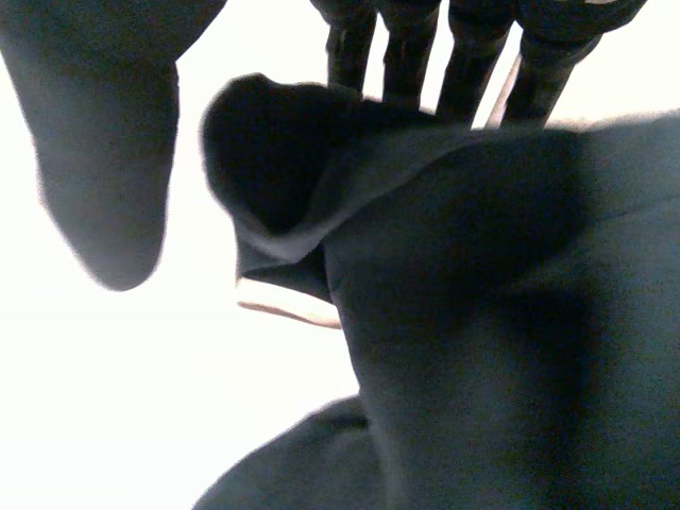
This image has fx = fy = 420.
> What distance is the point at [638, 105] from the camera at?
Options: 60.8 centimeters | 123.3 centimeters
60.8 centimeters
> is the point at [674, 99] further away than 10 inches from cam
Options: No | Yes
Yes
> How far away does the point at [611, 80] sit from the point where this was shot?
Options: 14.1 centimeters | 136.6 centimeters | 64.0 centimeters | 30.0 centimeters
64.0 centimeters
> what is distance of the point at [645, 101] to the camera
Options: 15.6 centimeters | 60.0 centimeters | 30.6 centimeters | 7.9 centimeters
60.0 centimeters
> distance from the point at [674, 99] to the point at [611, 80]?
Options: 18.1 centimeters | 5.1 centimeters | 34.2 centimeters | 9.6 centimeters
9.6 centimeters
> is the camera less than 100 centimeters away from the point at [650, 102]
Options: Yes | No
Yes
